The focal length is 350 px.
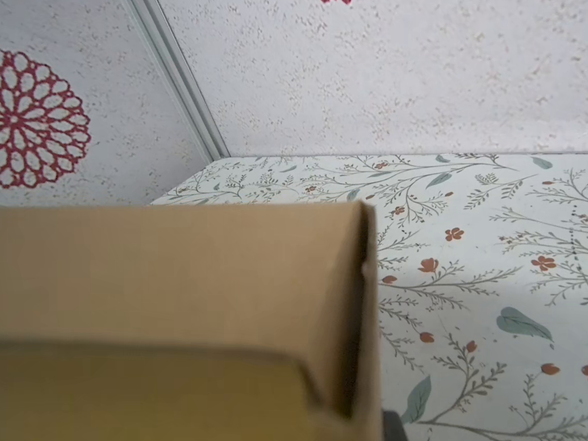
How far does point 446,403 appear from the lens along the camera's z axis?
6.76 inches

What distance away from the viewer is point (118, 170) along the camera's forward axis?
66.4 cm

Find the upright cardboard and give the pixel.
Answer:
(90, 279)

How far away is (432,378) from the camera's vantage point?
18.6 centimetres

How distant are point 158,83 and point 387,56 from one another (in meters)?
0.44

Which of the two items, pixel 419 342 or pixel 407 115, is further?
pixel 407 115

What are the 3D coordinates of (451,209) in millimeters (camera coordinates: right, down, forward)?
(147, -10, 303)

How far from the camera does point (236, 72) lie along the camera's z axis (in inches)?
24.55

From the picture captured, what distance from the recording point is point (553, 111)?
0.33 m

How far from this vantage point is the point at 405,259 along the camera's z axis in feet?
0.91

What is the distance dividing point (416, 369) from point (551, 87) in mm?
319

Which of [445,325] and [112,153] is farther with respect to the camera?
[112,153]

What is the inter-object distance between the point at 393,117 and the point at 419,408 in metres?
0.38

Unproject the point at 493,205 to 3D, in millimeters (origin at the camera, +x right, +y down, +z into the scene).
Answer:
(179, -13, 284)

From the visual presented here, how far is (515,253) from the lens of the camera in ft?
0.76

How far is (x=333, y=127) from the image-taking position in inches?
21.57

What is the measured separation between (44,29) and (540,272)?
69.5 cm

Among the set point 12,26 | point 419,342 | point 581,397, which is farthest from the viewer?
point 12,26
